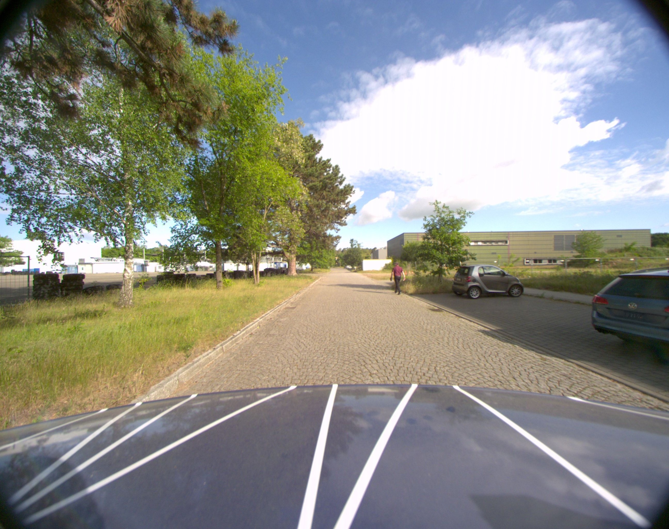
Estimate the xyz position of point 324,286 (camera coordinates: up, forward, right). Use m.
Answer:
(-1.56, 19.27, -0.90)

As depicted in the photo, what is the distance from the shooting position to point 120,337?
395 centimetres

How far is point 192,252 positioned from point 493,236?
2906 inches

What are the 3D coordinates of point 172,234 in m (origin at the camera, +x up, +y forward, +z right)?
(1.83, 13.19, -9.20)

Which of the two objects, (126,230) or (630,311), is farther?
(126,230)

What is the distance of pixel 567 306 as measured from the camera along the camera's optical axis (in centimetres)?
862

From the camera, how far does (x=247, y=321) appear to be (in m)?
6.48

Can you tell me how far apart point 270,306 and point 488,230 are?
7283 cm

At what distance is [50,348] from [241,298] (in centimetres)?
543

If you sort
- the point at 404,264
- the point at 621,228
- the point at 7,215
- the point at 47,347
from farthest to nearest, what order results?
the point at 621,228 > the point at 404,264 > the point at 7,215 > the point at 47,347

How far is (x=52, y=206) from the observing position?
716 centimetres

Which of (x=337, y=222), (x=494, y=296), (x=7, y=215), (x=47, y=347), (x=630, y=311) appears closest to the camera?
(x=47, y=347)

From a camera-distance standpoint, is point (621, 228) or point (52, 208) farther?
point (621, 228)

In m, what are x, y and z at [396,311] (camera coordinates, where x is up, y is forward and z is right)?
(-1.63, 8.63, 2.23)

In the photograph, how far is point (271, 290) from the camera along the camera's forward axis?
1265cm

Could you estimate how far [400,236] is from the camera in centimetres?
7003

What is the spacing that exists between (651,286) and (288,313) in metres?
8.72

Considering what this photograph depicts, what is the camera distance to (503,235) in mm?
65096

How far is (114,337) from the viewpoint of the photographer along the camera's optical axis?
3929 mm

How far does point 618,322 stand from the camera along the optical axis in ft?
13.8

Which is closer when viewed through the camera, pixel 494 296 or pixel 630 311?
pixel 630 311

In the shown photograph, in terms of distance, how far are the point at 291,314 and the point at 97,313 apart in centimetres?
577

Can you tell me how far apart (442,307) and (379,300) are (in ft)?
9.35
